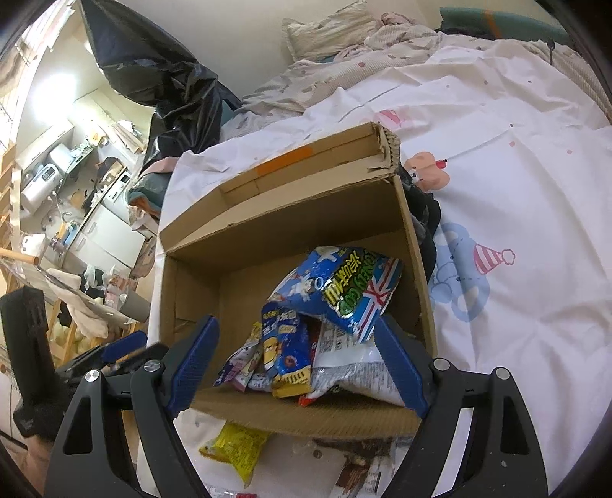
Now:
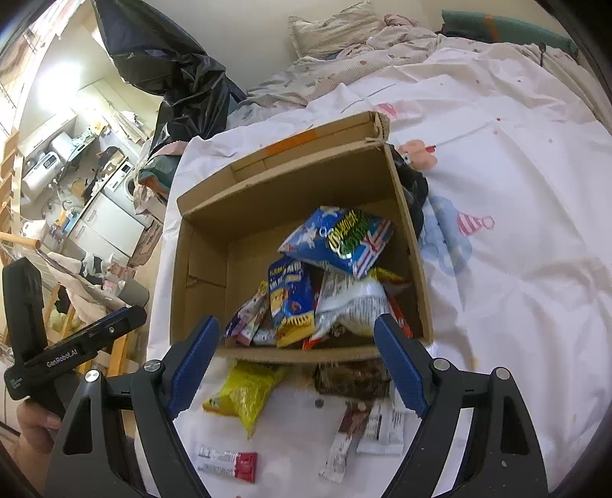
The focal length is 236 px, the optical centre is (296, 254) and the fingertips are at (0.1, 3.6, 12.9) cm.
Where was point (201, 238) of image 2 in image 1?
[189, 274]
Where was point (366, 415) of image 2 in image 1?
[365, 470]
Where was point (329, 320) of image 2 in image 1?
[326, 382]
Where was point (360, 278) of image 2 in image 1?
[362, 341]
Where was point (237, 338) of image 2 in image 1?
[231, 383]
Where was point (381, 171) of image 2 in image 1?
[389, 203]
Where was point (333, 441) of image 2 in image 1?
[331, 493]
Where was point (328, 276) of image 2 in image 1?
[326, 325]
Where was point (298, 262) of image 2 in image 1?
[293, 311]
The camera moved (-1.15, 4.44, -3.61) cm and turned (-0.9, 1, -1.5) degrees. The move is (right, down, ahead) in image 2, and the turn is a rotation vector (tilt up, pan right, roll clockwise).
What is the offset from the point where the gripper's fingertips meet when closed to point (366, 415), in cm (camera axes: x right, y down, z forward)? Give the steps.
Same point in image 1: (365, 470)
Lens distortion: too large to triangulate
Depth by eye: about 18.2 cm
Right of the camera: about 6.8 cm
Down from the camera: about 15.5 cm
Offset = (right, down, depth) - fingertips = (6.8, 15.5, 18.2) - (0.1, 3.6, 12.9) = (6.7, 11.9, 5.3) cm
Between the fingers? no
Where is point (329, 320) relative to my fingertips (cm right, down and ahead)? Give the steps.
Same point in image 1: (326, 382)
Lens distortion: too large to triangulate
Depth by eye: about 22.0 cm
Right of the camera: about 3.2 cm
Down from the camera: about 6.3 cm
Offset = (right, down, depth) - fingertips = (3.2, 6.3, 22.0) - (0.1, 3.6, 12.9) = (3.1, 2.7, 9.1) cm
Between the fingers? no
